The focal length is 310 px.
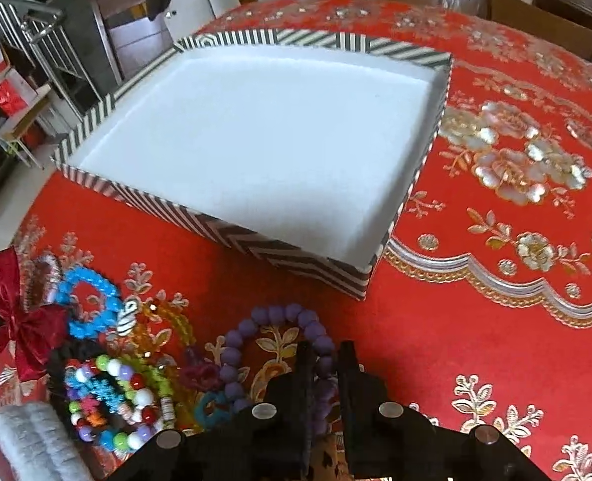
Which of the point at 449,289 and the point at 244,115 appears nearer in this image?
the point at 449,289

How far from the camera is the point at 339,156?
0.206 metres

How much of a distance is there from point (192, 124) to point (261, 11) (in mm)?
364

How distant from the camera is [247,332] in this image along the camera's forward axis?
0.502 feet

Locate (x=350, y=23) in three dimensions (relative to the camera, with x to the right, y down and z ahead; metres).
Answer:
(0.069, -0.308, 0.354)

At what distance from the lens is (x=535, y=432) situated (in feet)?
0.324

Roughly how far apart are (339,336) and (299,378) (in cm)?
6.2

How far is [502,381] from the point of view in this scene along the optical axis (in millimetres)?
118

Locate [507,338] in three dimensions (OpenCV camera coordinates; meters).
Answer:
(0.111, 0.049, 0.129)

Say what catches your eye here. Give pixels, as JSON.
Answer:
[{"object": "purple bead bracelet", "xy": [266, 332]}]

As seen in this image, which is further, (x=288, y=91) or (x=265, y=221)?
(x=288, y=91)

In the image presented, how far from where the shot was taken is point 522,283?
5.59 inches

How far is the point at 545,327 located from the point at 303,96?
25.1cm

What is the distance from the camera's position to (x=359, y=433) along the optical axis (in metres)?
0.064

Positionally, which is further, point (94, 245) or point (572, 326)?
point (94, 245)

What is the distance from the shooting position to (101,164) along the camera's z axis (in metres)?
0.261

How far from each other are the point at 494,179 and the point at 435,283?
0.097 meters

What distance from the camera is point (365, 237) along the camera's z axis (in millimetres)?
169
